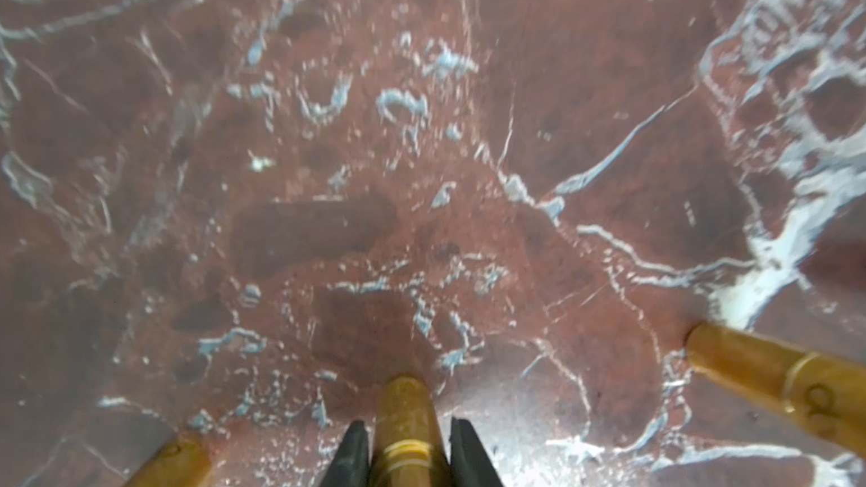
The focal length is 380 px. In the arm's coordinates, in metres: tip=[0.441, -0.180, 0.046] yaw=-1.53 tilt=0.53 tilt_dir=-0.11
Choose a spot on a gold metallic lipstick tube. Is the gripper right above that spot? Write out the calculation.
Gold metallic lipstick tube: at (785, 376)
Spot straight below the gripper: (408, 435)
Gap right in the image ≈ 0.099 m
Gap up in the image ≈ 0.012 m
Image right, in the arm's axes = (cos(yaw), sin(yaw)) = (cos(-1.53), sin(-1.53)) = (0.041, -0.999)
Image up, in the arm's axes = (-sin(yaw), cos(yaw)) = (0.999, 0.041)
Move = gap right * image right + gap up * image up = 0.099 * (0.041, -0.999) + 0.012 * (0.999, 0.041) = (0.016, -0.098) m
New position = tip + move = (0.441, -0.180) + (0.016, -0.098) = (0.457, -0.278) m
Distance to move = sqrt(0.016^2 + (-0.098)^2) = 0.099 m
Lined up (within 0.02 m)? 0.099 >= 0.02, so no
